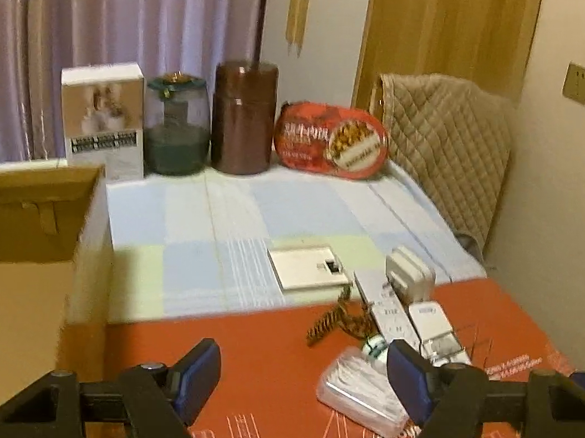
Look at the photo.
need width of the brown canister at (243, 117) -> It measures about 10.7cm.
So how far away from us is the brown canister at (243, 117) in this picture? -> Estimated at 66.8cm.
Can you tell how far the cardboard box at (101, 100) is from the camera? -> Roughly 54.7cm from the viewpoint.
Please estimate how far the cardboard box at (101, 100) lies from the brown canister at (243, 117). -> Somewhere around 23.8cm.
